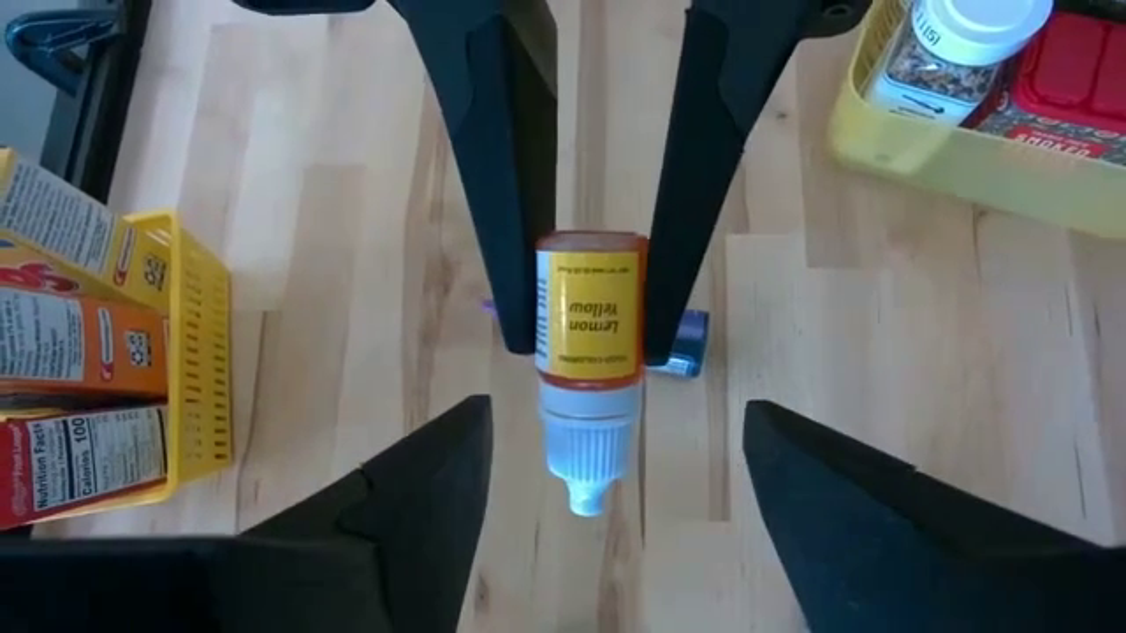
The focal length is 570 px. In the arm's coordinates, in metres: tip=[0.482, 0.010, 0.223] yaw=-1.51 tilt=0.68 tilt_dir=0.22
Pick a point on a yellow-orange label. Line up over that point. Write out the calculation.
Yellow-orange label: at (588, 306)
Spot straight below the gripper: (620, 420)
Offset right in the picture: about -0.003 m
Offset up in the picture: about 0.012 m
Picture right, in the arm's axes = (cos(yaw), sin(yaw)) = (cos(-1.51), sin(-1.51)) = (0.061, -0.998)
Picture up, in the arm's axes = (-sin(yaw), cos(yaw)) = (0.998, 0.061)
Move = offset right * picture right + offset up * picture up = -0.003 * (0.061, -0.998) + 0.012 * (0.998, 0.061) = (0.012, 0.004) m
New position = tip + move = (0.482, 0.010) + (0.012, 0.004) = (0.494, 0.014) m
Length of the move = sqrt(0.012^2 + 0.004^2) = 0.013 m
Lined up before moving (within 0.02 m)? 0.013 < 0.02, so yes
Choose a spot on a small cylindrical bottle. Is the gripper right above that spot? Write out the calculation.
Small cylindrical bottle: at (588, 261)
Spot straight below the gripper: (620, 420)
Offset right in the picture: about -0.003 m
Offset up in the picture: about 0.018 m
Picture right, in the arm's axes = (cos(yaw), sin(yaw)) = (cos(-1.51), sin(-1.51)) = (0.061, -0.998)
Picture up, in the arm's axes = (-sin(yaw), cos(yaw)) = (0.998, 0.061)
Move = offset right * picture right + offset up * picture up = -0.003 * (0.061, -0.998) + 0.018 * (0.998, 0.061) = (0.018, 0.004) m
New position = tip + move = (0.482, 0.010) + (0.018, 0.004) = (0.500, 0.014) m
Length of the move = sqrt(0.018^2 + 0.004^2) = 0.018 m
Lined up (within 0.02 m)? 0.018 < 0.02, so yes
